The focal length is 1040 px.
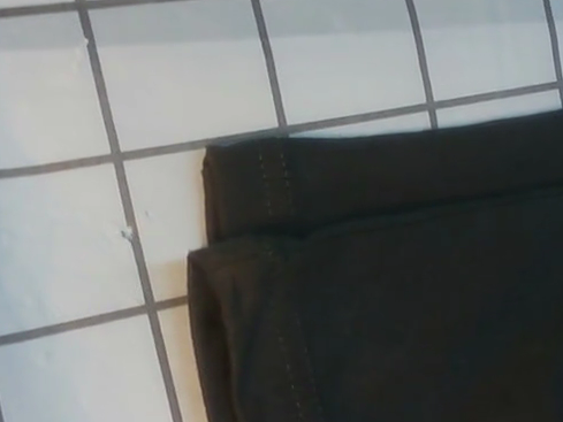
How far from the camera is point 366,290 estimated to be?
27.9cm

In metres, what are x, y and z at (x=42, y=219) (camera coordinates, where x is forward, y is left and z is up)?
(0.254, 0.057, -0.002)

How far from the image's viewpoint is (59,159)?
0.26 metres

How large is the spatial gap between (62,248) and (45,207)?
0.035 ft

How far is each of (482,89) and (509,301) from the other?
0.210 feet

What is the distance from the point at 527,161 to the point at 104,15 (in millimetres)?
128

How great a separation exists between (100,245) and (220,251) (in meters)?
0.03

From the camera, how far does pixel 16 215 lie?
0.826 ft

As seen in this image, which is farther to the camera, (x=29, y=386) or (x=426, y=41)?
(x=426, y=41)

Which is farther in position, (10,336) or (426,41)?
(426,41)

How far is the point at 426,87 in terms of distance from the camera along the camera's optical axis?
0.990 ft

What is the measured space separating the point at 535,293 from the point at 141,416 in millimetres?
120

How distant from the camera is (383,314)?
28.0 centimetres

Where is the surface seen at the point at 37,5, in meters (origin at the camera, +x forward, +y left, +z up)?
(0.264, 0.060, 0.050)

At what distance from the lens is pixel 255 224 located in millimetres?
274

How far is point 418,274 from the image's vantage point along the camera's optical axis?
0.937 feet

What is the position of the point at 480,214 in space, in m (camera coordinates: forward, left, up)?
(0.296, -0.057, -0.001)

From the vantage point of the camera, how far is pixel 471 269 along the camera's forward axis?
0.958ft

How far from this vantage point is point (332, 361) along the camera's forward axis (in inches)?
10.72

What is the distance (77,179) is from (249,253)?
47 mm
